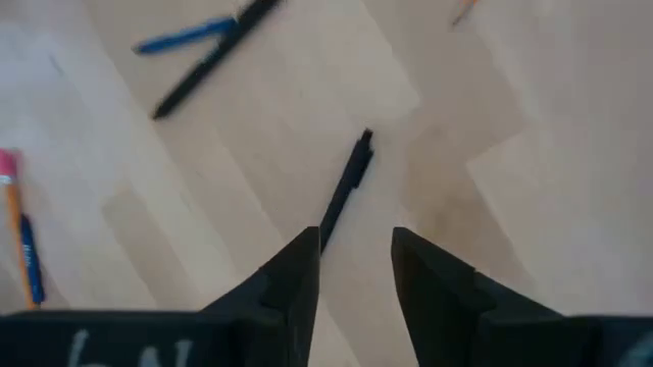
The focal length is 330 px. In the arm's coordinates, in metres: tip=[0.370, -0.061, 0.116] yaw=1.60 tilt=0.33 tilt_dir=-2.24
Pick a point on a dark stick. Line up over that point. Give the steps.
Dark stick: at (252, 15)
Spot straight below the gripper: (389, 181)
Offset right in the picture ≈ -0.097 m
Offset up in the picture ≈ 0.115 m
Picture right, in the arm's axes = (cos(yaw), sin(yaw)) = (cos(1.60), sin(1.60)) = (-0.029, 1.000)
Picture up, in the arm's axes = (-sin(yaw), cos(yaw)) = (-1.000, -0.029)
Move = offset right × picture right + offset up × picture up = -0.097 × (-0.029, 1.000) + 0.115 × (-1.000, -0.029) = (-0.112, -0.100) m
Target = tip + move = (0.370, -0.061) + (-0.112, -0.100) = (0.258, -0.161) m
Distance to move = √((-0.112)² + (-0.100)²) = 0.150 m
Lined up before the move (within 0.02 m)? 0.150 ≥ 0.02, so no
